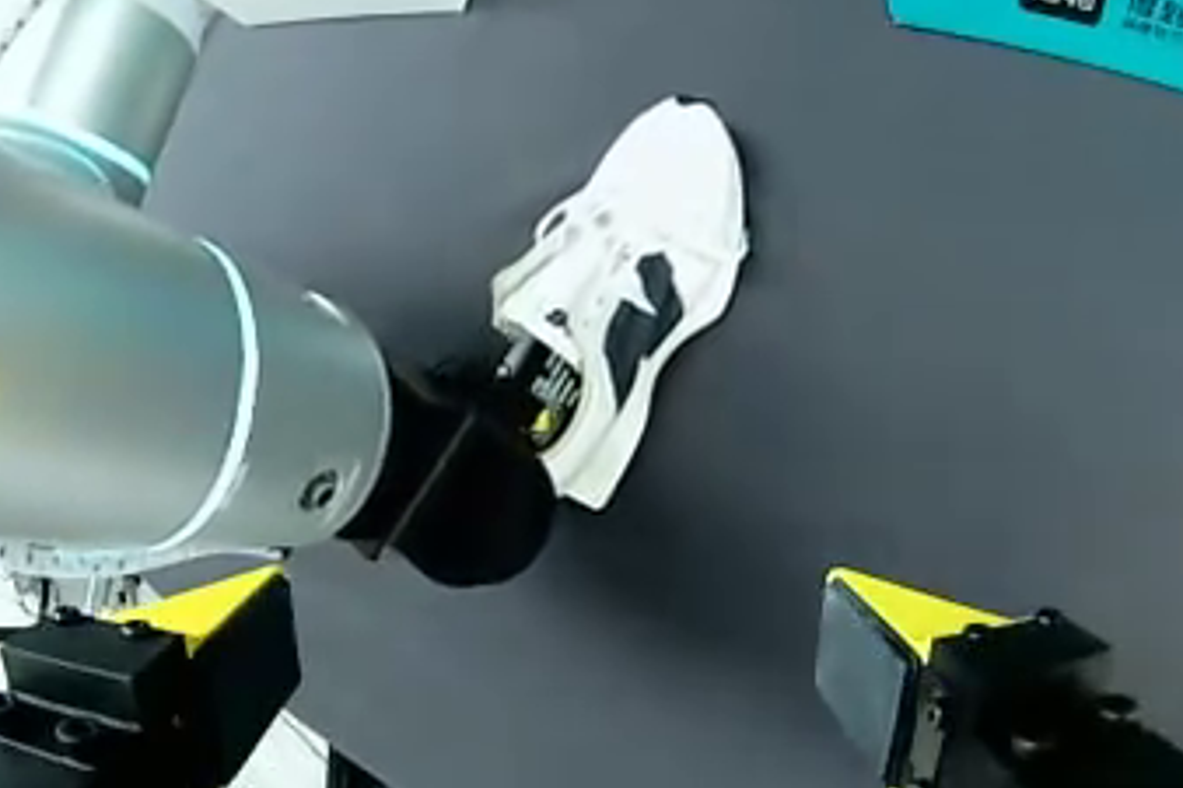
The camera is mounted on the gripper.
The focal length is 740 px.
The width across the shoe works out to 4.6 inches.
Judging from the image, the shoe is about 8.7 inches long.
